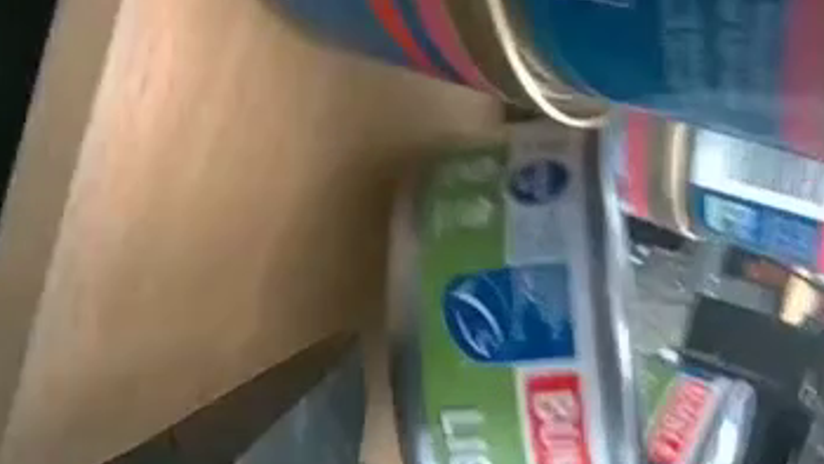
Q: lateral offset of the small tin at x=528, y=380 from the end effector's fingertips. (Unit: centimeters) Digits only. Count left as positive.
+1.0

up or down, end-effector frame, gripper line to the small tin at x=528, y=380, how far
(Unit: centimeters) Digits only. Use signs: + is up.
-0.3

